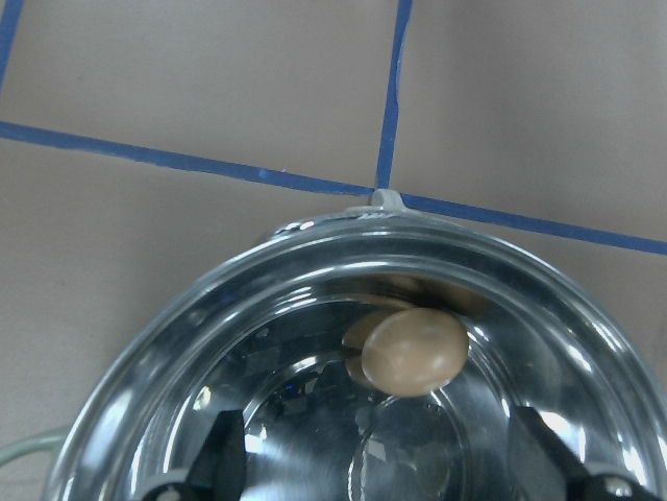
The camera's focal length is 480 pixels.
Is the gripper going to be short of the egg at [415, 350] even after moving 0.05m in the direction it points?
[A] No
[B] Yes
B
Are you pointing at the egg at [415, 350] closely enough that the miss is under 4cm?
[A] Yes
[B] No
A
